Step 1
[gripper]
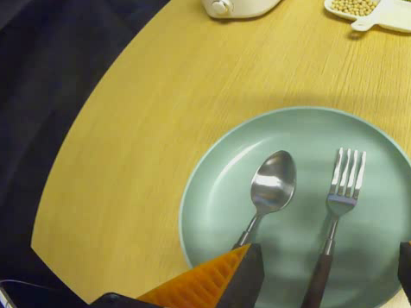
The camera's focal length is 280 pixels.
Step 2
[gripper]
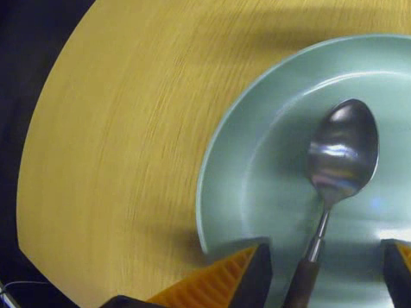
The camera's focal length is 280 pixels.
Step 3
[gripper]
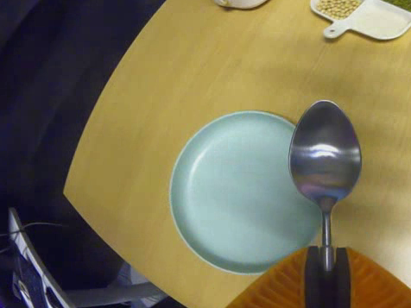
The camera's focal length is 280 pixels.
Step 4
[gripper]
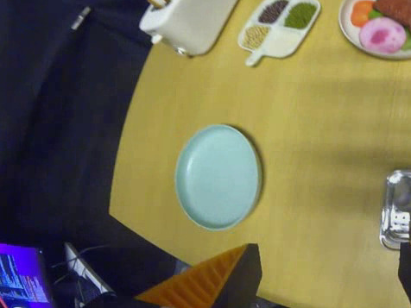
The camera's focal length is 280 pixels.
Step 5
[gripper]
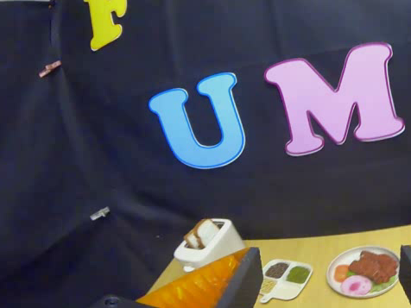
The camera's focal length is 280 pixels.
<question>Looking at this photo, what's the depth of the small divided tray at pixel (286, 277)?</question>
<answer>71.9 cm</answer>
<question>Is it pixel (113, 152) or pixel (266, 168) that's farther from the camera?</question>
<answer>pixel (113, 152)</answer>
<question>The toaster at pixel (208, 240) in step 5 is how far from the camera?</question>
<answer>82.7 cm</answer>
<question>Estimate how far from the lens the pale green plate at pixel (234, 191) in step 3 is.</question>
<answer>34.1 cm</answer>
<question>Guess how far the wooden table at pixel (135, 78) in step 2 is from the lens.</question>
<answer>26.0 cm</answer>
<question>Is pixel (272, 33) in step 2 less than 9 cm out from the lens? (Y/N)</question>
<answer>N</answer>
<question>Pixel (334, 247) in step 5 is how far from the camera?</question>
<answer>77.7 cm</answer>
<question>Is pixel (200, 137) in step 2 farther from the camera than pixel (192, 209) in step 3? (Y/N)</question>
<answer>N</answer>
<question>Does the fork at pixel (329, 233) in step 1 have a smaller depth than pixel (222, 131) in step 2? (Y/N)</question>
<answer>N</answer>
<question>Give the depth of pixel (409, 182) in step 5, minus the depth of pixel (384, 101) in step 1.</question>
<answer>47.6 cm</answer>
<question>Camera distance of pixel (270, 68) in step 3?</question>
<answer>36.6 cm</answer>
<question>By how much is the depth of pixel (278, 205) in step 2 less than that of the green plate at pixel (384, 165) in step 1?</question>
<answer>3.7 cm</answer>
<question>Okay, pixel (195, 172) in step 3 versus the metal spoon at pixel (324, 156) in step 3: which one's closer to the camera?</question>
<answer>the metal spoon at pixel (324, 156) in step 3</answer>
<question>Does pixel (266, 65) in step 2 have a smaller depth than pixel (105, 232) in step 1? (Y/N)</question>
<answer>Y</answer>
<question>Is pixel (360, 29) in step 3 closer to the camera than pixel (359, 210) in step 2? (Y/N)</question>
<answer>N</answer>
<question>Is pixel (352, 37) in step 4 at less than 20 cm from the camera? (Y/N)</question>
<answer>N</answer>
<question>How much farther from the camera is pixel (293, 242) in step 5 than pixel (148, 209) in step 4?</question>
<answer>21.9 cm</answer>
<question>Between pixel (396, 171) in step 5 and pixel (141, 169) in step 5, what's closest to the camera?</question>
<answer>pixel (396, 171) in step 5</answer>
